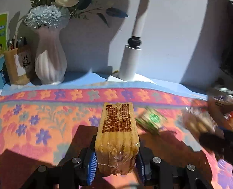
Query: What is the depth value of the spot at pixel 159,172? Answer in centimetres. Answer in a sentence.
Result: The camera sees the spot at pixel 159,172 at a depth of 5.8 centimetres.
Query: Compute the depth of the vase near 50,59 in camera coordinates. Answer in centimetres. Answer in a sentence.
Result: From the lens, the vase near 50,59 is about 24.2 centimetres away.
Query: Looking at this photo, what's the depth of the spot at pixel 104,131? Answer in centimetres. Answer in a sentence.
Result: The spot at pixel 104,131 is at a depth of 9.8 centimetres.
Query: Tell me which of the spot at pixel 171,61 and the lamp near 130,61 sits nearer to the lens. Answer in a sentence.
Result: The spot at pixel 171,61 and the lamp near 130,61 differ in depth, and the closer of them is the lamp near 130,61.
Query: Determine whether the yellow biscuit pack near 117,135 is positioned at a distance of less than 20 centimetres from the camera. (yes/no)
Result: Yes.
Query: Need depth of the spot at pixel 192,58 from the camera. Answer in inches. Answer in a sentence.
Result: Along the camera's viewing axis, the spot at pixel 192,58 is 15.1 inches out.
